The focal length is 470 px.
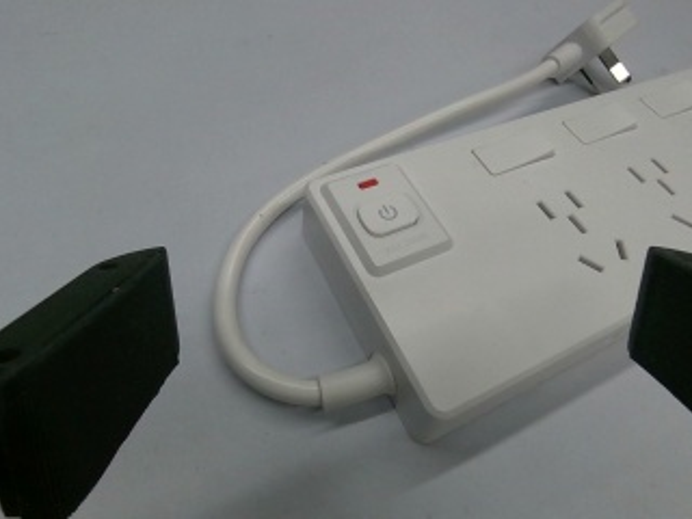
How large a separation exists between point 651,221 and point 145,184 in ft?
0.60

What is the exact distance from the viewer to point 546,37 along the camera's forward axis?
10.16 inches

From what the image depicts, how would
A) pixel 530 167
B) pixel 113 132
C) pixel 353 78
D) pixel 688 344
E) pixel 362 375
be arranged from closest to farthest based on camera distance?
pixel 688 344
pixel 362 375
pixel 530 167
pixel 113 132
pixel 353 78

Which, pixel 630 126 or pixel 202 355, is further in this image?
pixel 630 126

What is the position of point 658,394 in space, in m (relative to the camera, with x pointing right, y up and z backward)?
(0.103, -0.045, -0.149)

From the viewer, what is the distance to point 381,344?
0.442ft

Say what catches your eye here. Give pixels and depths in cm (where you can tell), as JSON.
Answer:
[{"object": "cable", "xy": [232, 329]}, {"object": "power strip", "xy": [587, 241], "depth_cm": 14.9}, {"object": "power button", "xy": [386, 213], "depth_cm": 14.8}]

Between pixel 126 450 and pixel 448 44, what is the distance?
0.773 ft

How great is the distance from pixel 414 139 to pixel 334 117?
38 mm

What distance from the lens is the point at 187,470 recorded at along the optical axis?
0.13 metres

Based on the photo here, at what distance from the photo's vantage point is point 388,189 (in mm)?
154

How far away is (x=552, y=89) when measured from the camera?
233mm

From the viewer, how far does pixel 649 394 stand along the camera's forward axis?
14.8 cm

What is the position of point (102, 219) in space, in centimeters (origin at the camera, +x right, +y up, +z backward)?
(-8.7, 1.4, -17.4)

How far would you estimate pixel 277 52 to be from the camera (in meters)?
0.23

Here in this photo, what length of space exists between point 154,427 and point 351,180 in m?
0.10

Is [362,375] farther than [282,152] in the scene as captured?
No

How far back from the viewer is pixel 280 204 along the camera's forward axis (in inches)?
6.91
